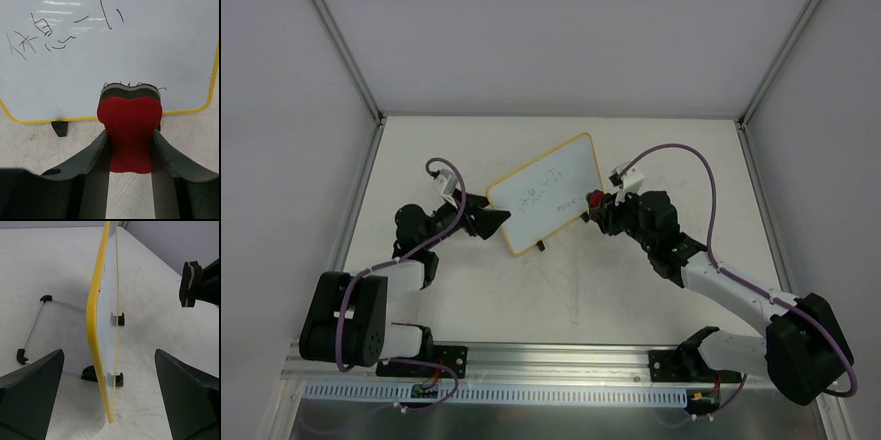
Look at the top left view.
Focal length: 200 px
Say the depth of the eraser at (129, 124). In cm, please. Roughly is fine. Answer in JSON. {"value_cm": 12}
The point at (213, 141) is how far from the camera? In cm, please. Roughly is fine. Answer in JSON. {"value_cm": 27}
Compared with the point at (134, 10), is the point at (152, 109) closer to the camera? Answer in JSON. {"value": true}
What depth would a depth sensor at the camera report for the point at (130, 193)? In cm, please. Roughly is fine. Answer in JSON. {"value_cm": 27}
